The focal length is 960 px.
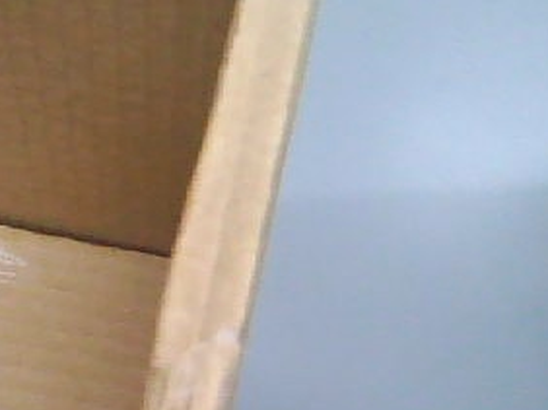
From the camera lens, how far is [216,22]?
23.4cm

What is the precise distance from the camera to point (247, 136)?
0.387 ft

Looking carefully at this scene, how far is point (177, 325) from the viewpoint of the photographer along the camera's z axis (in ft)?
0.35

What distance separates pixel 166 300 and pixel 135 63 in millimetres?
155

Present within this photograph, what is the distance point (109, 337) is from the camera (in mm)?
307

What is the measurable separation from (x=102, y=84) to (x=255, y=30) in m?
0.14

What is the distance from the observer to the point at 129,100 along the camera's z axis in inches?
10.52

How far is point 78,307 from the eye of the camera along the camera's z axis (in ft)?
1.03

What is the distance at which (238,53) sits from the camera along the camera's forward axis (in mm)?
125

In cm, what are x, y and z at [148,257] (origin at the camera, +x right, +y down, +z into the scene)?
(-4.3, 1.8, 33.0)

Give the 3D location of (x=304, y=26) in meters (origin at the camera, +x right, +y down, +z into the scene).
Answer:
(0.004, -0.024, 0.130)

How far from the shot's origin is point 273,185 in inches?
4.59

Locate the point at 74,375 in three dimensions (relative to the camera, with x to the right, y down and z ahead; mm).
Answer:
(-64, 55, 301)

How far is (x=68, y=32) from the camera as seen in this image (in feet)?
0.82
